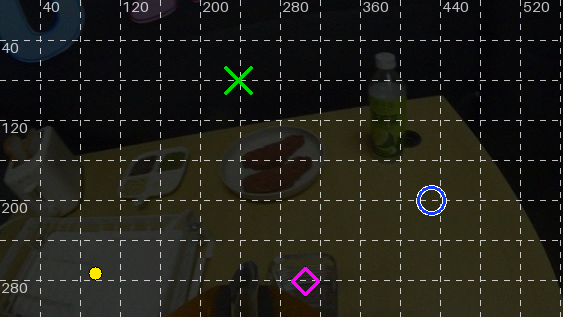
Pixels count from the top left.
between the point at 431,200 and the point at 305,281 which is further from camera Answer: the point at 431,200
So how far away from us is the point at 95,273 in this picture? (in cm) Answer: 46cm
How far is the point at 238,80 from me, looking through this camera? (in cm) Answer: 77cm
